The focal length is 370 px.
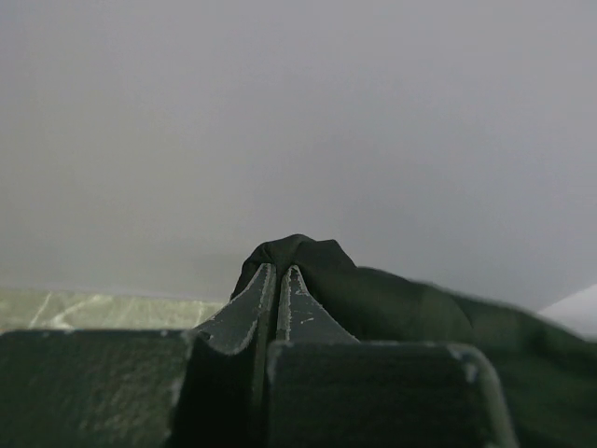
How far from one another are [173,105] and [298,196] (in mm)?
178

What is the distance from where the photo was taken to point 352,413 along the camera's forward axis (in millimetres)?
29

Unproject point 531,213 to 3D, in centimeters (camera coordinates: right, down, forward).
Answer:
(33.2, -1.9, 51.3)

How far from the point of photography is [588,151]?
1.382ft

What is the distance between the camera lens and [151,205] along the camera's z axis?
0.437m

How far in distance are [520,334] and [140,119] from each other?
460mm

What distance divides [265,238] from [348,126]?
0.211 metres

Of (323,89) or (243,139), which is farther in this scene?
(243,139)

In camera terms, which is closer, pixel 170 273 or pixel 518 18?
pixel 518 18

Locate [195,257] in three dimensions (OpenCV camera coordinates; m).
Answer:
(-0.149, 0.045, 0.535)

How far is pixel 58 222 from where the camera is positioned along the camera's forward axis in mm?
450

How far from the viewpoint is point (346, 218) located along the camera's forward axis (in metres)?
0.490

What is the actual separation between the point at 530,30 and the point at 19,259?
0.655 metres

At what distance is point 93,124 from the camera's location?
34.1cm

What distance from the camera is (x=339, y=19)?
0.923 feet

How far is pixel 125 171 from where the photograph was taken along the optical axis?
15.35 inches

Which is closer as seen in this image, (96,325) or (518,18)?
(518,18)
